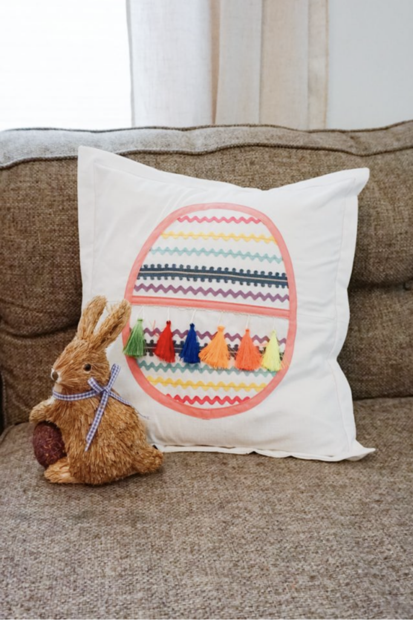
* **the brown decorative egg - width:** 0.04 m
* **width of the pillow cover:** 0.51 m
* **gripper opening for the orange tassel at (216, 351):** 0.04 m
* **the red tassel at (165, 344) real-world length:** 0.06 m
